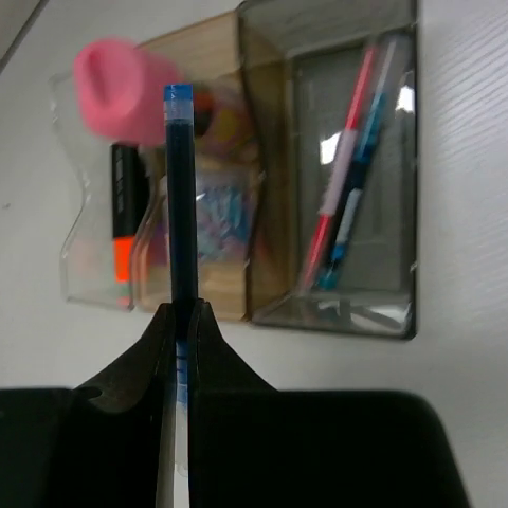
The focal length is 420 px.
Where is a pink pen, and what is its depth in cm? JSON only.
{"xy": [347, 138], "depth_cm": 23.4}
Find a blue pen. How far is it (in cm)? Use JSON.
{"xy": [397, 52], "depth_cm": 22.3}
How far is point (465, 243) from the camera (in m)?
0.218
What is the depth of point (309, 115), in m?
0.254
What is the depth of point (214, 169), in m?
0.236
